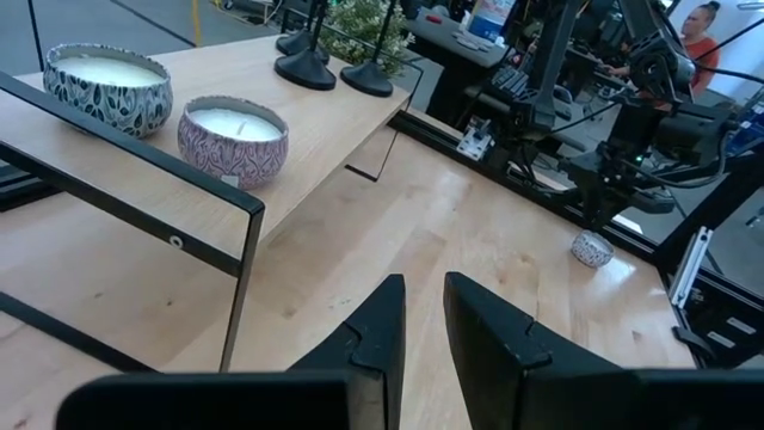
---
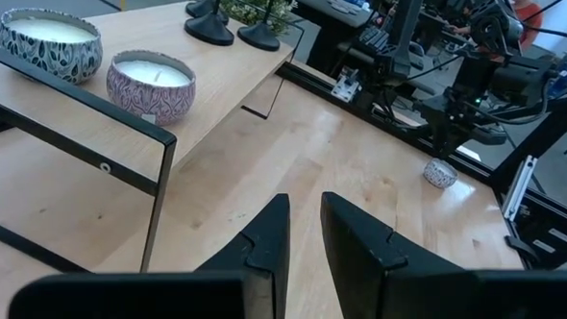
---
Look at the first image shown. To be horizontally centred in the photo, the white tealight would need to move right.
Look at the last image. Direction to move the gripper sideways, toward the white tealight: left.
